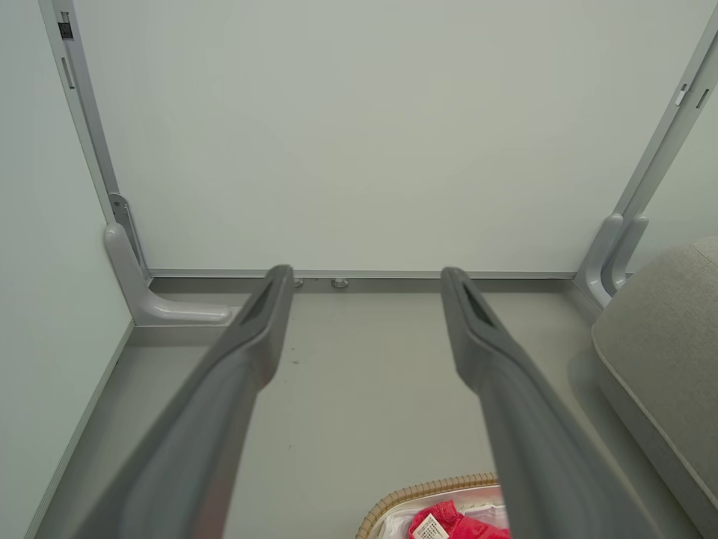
Work out how far the point at (311, 398) is from the camera's viewpoint. I need it in centimetres. Round it.
The point at (311, 398) has a depth from the camera of 62 centimetres.
What depth does the camera see the point at (464, 90) at in centimetres? Round it.
The photo places the point at (464, 90) at a depth of 57 centimetres.
Tell which is farther away: the point at (129, 158) or the point at (215, 376).
Of the two, the point at (129, 158) and the point at (215, 376), the farther is the point at (129, 158).
Roughly how far is the point at (311, 398) from the point at (118, 110) in the actual scene in centimetres? Round it.
The 3D distance between the point at (311, 398) and the point at (118, 110) comes to 54 centimetres.
How far does the camera sit from the point at (118, 110) in centimetres? Round it.
The distance between the lens and the point at (118, 110) is 53 centimetres.
From the camera's point of view, is the point at (42, 43) or the point at (657, 156) farther away?
Given the point at (657, 156) and the point at (42, 43), the farther one from the lens is the point at (657, 156).
Kindly provide the distance between the point at (657, 156) and the point at (215, 376). I need it in centimetres. Round it.
In the real scene, the point at (657, 156) and the point at (215, 376) are separated by 92 centimetres, point to point.
Length of the straight line joining the point at (129, 158) and the point at (464, 90) in centimetres? Round it.
The distance separating the point at (129, 158) and the point at (464, 90) is roughly 55 centimetres.
